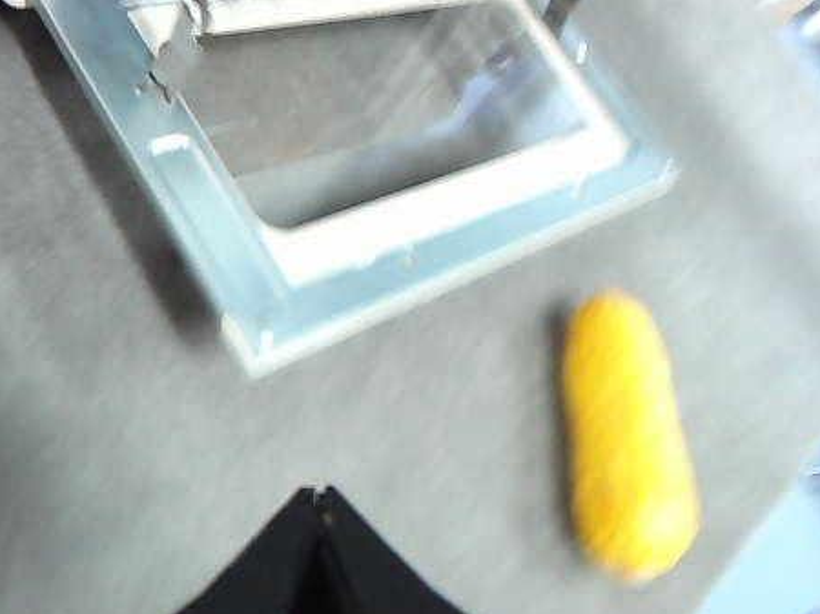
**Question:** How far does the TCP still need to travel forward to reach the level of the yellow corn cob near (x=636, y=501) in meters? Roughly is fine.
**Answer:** About 0.19 m.

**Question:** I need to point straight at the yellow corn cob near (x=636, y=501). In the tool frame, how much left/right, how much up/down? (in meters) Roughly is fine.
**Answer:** It's 0.13 m right and 0.11 m down in the gripper's frame.

